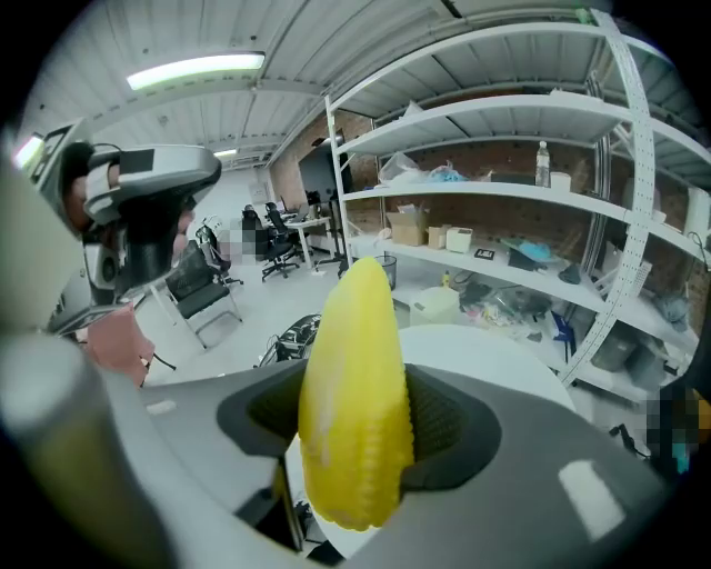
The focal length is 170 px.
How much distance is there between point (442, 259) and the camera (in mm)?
942

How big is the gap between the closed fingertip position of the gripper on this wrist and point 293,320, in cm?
153.6

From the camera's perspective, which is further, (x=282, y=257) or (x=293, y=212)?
(x=293, y=212)

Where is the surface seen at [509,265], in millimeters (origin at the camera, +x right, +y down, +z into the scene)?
(794, -89, 699)

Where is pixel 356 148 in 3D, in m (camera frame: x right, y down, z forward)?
(-0.017, -1.091, 1.153)

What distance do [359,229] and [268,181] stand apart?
4.460 m

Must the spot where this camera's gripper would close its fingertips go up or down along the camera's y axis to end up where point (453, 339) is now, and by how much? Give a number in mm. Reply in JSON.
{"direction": "down", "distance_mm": 82}

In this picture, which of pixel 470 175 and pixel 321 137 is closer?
pixel 470 175

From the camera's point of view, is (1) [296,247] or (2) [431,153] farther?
(1) [296,247]

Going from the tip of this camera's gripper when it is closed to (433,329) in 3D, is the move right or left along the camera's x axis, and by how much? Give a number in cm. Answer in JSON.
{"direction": "right", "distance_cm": 19.0}

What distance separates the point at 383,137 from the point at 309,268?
79.54 inches

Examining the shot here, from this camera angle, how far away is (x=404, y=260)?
183.0 centimetres

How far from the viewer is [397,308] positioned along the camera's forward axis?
1479 millimetres

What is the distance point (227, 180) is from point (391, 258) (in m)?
5.138

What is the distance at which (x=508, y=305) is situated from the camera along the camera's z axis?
0.903 meters

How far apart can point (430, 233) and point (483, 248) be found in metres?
0.370

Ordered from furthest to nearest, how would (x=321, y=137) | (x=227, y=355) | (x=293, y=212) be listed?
(x=293, y=212), (x=321, y=137), (x=227, y=355)

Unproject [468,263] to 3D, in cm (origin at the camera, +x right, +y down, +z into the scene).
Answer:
(60.9, -10.0, 82.5)

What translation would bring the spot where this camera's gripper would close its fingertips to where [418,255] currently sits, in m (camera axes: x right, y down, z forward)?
(0.408, -0.232, 0.962)

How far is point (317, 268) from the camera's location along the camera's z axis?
2.444 meters

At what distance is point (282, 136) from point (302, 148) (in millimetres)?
1137

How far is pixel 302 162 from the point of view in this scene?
196.9 centimetres

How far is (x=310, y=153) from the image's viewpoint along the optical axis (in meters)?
1.755

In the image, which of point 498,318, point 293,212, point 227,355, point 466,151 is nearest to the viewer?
point 498,318

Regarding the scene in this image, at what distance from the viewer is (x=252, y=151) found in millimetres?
3068

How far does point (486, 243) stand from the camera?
1003 millimetres

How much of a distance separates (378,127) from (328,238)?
5.901ft
